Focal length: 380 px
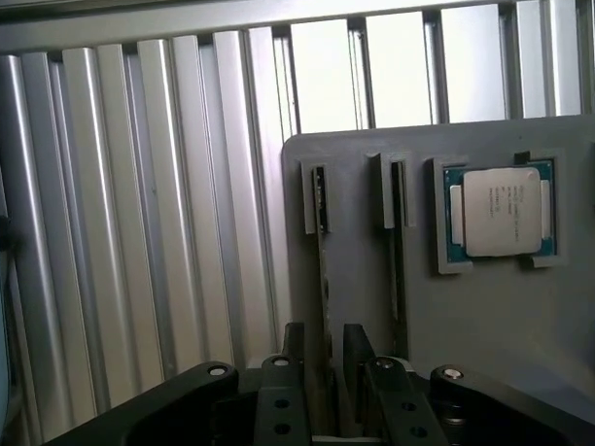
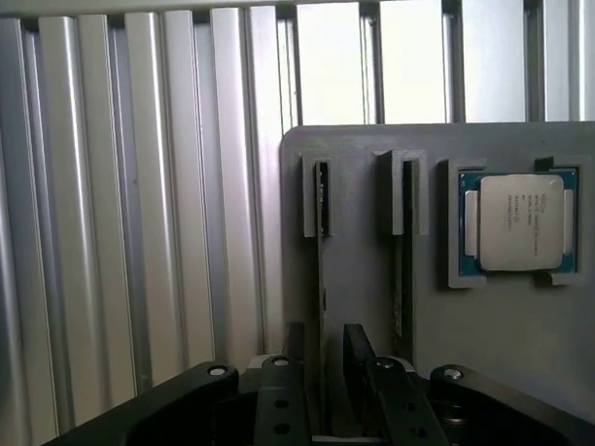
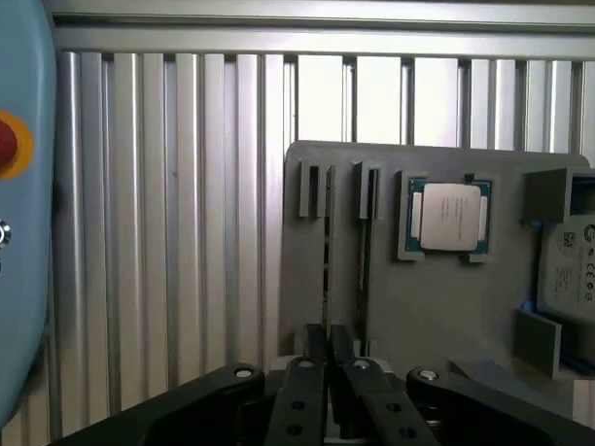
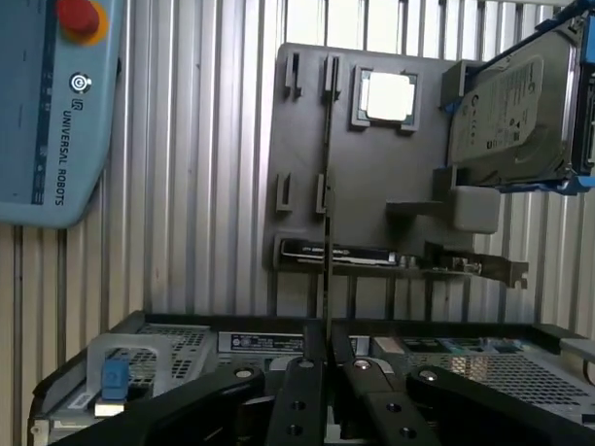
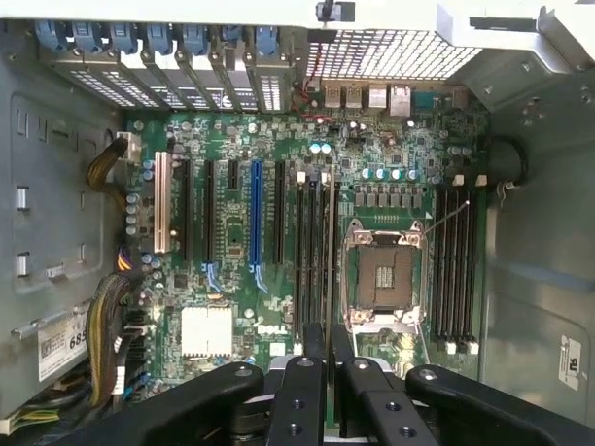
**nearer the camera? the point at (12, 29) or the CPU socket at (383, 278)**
the point at (12, 29)

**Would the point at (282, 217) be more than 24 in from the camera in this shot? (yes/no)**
no

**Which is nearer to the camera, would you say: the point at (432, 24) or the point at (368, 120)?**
the point at (432, 24)

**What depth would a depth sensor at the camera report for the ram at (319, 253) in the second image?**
6.2 in

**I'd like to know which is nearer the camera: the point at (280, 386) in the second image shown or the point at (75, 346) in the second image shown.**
the point at (280, 386) in the second image shown

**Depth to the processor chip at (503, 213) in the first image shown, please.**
7.3 in

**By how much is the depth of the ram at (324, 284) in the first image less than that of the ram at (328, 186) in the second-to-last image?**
6.4 in

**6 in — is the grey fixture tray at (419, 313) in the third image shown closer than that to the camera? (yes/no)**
no

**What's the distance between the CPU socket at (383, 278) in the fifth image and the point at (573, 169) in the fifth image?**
6.5 in

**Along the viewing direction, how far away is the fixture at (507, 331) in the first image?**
8.0 in

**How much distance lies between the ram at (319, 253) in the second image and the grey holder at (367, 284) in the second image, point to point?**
1.5 in

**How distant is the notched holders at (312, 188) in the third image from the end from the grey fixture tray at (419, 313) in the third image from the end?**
4.3 in

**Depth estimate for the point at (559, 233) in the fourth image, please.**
15.8 in

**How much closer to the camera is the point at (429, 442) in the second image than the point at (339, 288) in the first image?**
5.1 in

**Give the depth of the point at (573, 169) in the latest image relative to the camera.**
9.9 in

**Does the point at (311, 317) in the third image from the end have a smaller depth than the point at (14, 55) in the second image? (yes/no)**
no

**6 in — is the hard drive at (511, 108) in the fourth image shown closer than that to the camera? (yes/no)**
no

